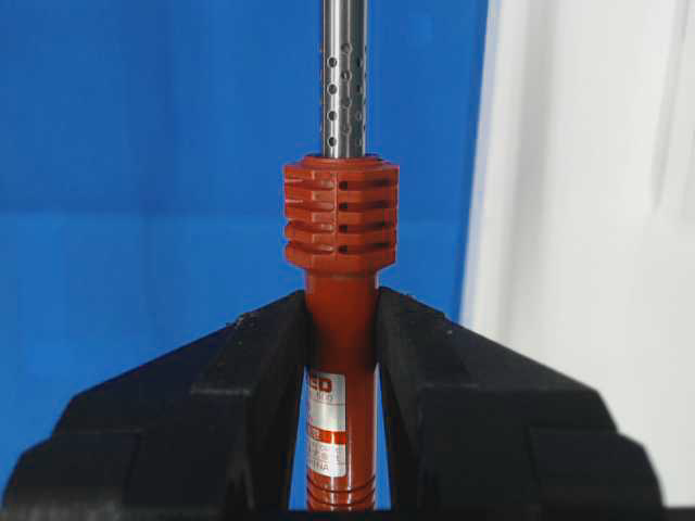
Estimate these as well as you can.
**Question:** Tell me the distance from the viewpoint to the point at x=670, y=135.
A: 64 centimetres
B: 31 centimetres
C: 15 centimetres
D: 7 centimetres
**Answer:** B

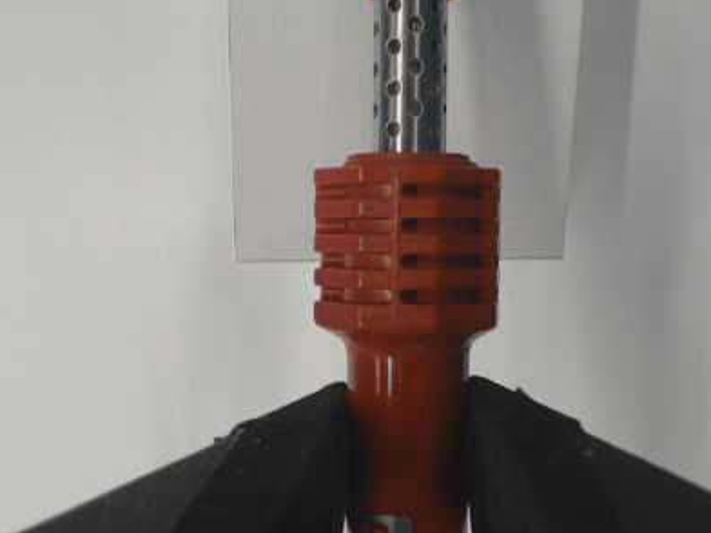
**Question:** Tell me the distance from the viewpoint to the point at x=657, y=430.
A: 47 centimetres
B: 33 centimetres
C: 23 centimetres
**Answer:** C

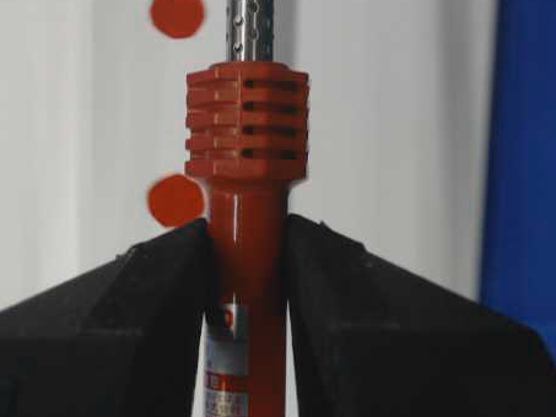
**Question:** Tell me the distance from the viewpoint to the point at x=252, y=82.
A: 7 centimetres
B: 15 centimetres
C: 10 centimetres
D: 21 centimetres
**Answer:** B

